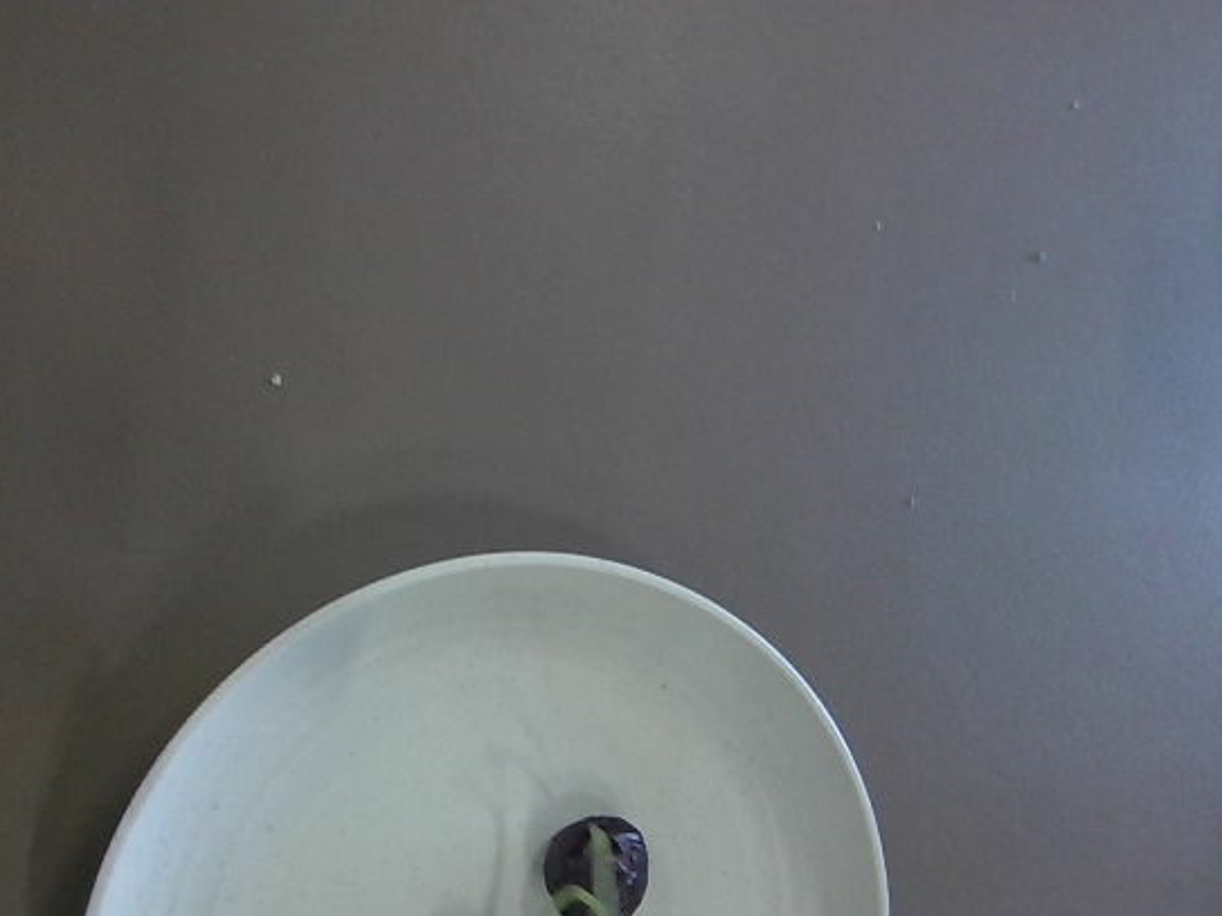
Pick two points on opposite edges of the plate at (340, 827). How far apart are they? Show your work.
Physical size: about 19.3 cm
Edge pixels: (127, 816), (872, 816)
Size in the image = 872 - 127 = 745 px
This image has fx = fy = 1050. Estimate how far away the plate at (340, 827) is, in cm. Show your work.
Distance from the camera = focal length * physical size / size in the image = 1050 * 19.3 / 745 = 27.2 cm
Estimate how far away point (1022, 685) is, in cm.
33.1
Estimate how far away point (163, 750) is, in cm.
24.2
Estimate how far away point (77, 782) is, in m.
0.255
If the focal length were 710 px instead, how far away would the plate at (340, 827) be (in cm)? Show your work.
Distance from the camera = focal length * physical size / size in the image = 710 * 19.3 / 745 = 18.4 cm
